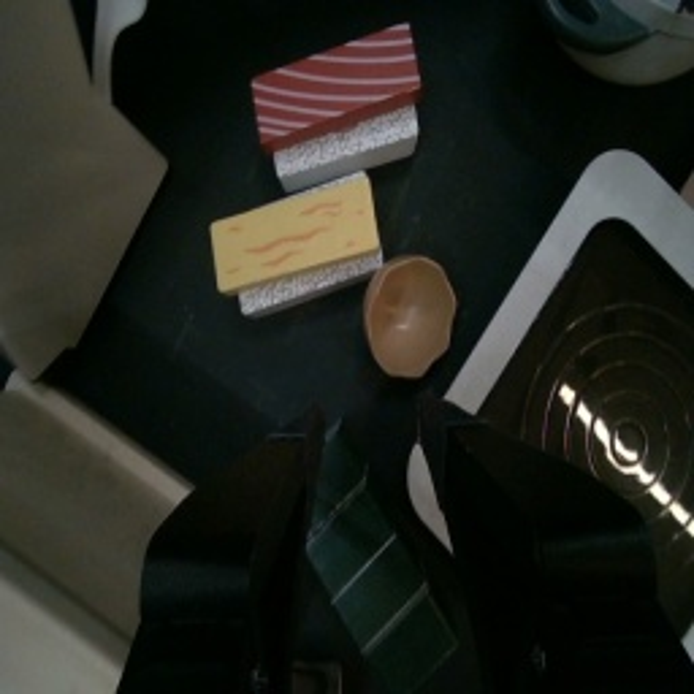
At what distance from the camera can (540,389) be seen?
17.2cm

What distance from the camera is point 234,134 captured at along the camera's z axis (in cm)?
20.6

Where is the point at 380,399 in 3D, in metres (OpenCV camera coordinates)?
(0.015, 0.017, 0.198)

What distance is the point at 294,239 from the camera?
0.177 metres

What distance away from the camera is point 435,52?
196 mm

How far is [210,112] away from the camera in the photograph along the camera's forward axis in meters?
0.207

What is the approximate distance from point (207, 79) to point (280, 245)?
0.084 m

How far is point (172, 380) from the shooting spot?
207mm

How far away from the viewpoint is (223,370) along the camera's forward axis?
0.205 metres

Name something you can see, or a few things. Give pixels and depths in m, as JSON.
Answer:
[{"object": "brown eggshell", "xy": [410, 313], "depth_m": 0.183}]

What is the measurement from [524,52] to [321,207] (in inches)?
4.35

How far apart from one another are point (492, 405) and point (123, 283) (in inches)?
7.04

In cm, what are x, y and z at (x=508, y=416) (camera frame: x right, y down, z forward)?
(6.5, 2.0, 17.3)

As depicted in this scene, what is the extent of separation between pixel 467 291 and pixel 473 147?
0.050m

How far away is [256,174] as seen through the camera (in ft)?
0.672
